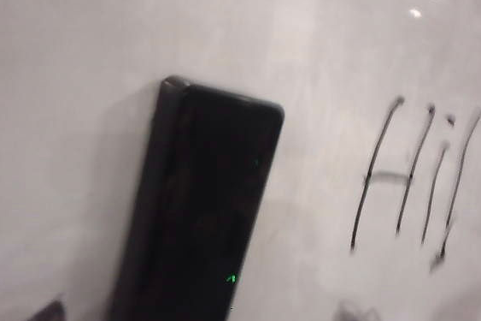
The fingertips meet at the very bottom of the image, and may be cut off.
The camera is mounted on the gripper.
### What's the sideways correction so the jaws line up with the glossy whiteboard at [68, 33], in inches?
2.0 in to the left.

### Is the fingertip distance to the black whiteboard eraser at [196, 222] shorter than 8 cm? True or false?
True

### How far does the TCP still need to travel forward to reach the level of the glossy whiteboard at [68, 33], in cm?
It's 7.5 cm.

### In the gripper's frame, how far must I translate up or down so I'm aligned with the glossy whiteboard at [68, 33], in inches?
Go 2.1 in up.

